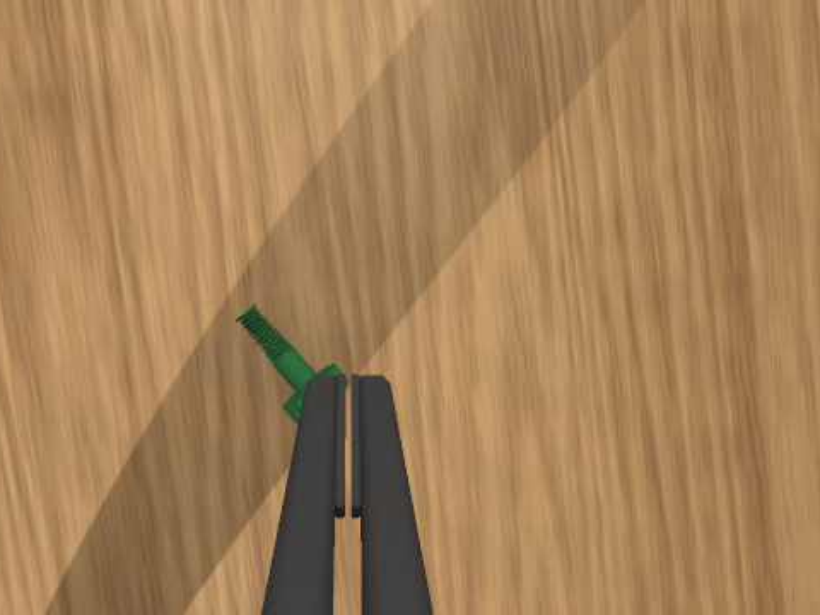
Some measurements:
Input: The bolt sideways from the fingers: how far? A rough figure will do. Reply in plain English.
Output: 5 centimeters to the left, more or less.
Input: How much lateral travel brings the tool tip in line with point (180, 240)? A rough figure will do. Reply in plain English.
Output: Roughly 12 centimeters to the left.
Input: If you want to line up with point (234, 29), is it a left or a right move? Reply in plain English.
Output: Left, as far as I can tell.
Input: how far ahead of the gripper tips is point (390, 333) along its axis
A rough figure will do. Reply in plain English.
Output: Approx. 25 centimeters.
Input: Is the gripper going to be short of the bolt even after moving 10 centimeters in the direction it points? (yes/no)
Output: Yes.
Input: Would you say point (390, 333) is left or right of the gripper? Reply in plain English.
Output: For point (390, 333), it's right.
